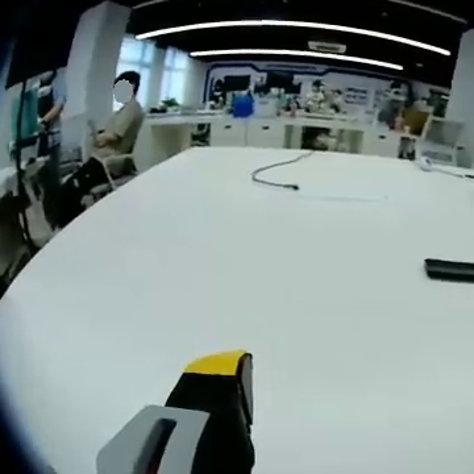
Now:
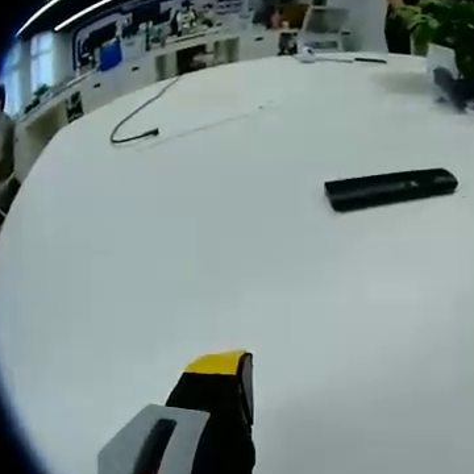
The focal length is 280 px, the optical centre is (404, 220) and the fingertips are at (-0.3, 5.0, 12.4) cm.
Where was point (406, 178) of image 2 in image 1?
out of view
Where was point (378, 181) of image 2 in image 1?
[464, 266]
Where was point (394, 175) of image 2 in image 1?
out of view
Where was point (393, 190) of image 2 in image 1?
[473, 274]
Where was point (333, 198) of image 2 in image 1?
[429, 269]
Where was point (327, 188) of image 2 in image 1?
[426, 262]
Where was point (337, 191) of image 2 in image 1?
[433, 265]
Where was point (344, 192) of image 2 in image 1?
[437, 267]
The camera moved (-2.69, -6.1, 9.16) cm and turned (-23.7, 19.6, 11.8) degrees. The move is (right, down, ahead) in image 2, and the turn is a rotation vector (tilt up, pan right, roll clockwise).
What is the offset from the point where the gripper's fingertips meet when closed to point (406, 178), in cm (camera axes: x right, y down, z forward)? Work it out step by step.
Match in image 1: out of view, so can't triangulate
Estimated depth ≈ 30.6 cm
Right of the camera = (x − centre x) × depth ÷ focal length = (406 − 404) × 30.6 ÷ 280 = 0.2 cm
Down from the camera = (y − centre y) × depth ÷ focal length = (178 − 220) × 30.6 ÷ 280 = -4.6 cm
Offset = (right, down, depth) − fingertips = (0.2, -4.6, 30.6) − (-0.3, 5.0, 12.4) = (0.5, -9.6, 18.2) cm
Between the fingers? no
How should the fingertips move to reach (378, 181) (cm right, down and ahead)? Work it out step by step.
Match in image 1: (464, 266)
Lens distortion: small
Without the rotation = (464, 266) rotated by (23.7, -19.6, -11.8) degrees = (363, 145)
Parallax in y = 145 − 181 = -36 px
Pixels from centre = 145 − 220 = -75 px
Depth = (focal length × move down − pixels from centre × move ahead) ÷ parallax = (280 × (-6.1) − (-75) × 9.16) ÷ (-36) = (-1708 − (-687)) ÷ (-36) = -1021 ÷ (-36) = 28.4 cm
Right of the camera ≈ -2.6 cm
Down from the camera ≈ -4.1 cm
Offset = (right, down, depth) − fingertips = (-2.6, -4.1, 28.4) − (-0.3, 5.0, 12.4) = (-2.3, -9.1, 16.0) cm
Between the fingers? no
